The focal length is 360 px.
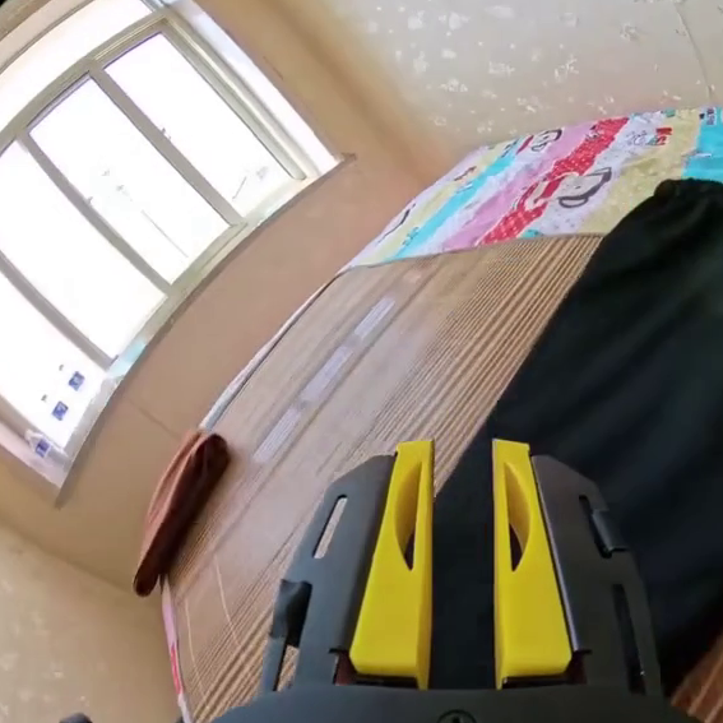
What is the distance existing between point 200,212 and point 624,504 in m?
1.753

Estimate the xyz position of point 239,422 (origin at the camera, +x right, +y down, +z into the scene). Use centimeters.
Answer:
(-26.9, 12.0, 77.3)

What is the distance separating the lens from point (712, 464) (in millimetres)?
138

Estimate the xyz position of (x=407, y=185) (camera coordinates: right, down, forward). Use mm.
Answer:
(171, -823, 1620)

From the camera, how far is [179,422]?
1370 millimetres

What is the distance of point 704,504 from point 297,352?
769 mm

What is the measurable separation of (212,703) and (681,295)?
0.656 metres

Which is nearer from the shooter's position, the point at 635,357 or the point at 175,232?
the point at 635,357

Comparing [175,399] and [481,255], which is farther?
[175,399]

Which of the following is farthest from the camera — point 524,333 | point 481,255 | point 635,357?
point 481,255

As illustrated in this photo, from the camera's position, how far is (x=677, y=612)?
0.102 meters

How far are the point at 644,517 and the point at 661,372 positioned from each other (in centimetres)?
11.7

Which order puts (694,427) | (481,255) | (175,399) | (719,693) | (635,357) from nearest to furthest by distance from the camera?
(719,693), (694,427), (635,357), (481,255), (175,399)

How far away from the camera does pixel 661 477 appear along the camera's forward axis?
0.158 metres

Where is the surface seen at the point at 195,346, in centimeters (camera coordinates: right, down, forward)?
(-64.1, -8.3, 137.3)

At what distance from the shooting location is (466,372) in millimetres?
371

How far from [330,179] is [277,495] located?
1.395 meters

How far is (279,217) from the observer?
1.439 meters

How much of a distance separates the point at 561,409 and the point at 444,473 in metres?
0.113

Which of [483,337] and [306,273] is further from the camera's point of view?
[306,273]

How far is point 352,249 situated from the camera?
61.14 inches

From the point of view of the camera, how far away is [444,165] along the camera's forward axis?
147.2 cm

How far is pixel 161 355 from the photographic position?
52.37 inches
